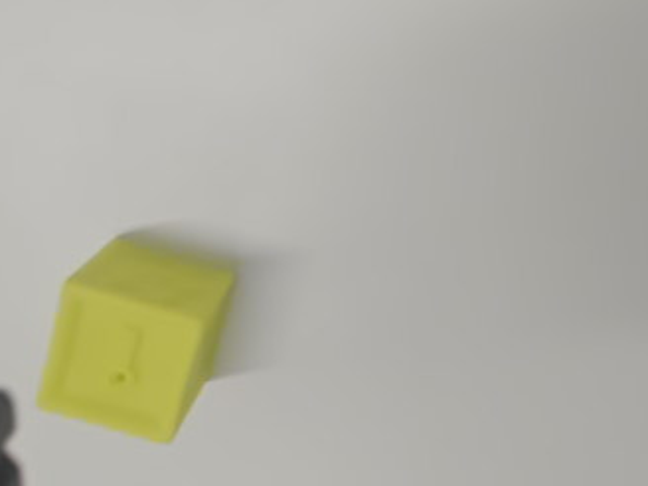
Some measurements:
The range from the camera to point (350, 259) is 16.9 inches.
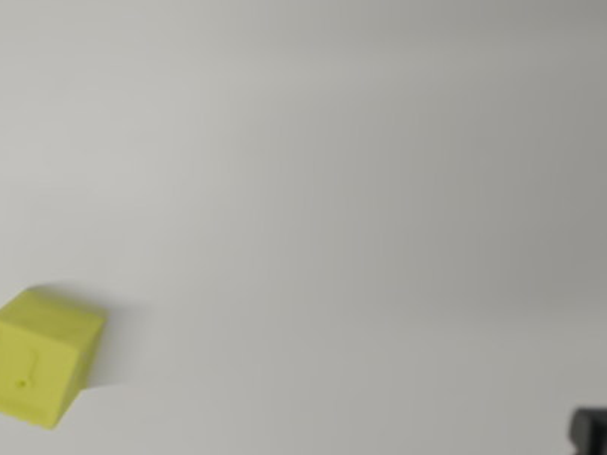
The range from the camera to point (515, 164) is 17.9 inches.
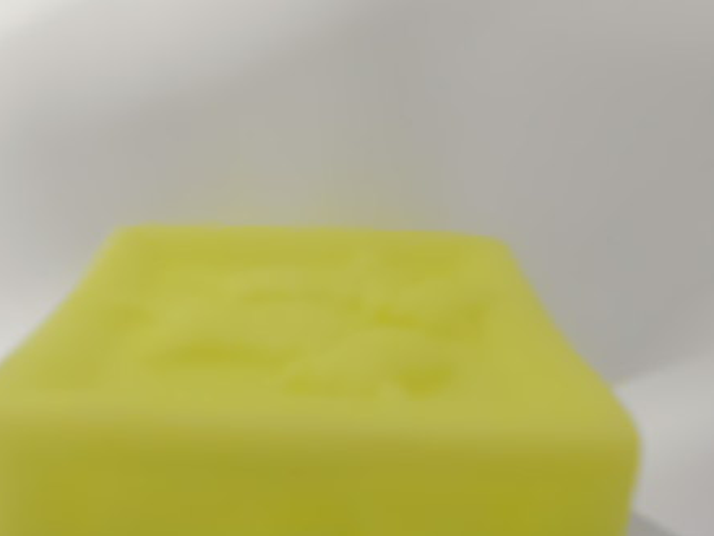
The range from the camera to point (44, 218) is 5.4 inches.
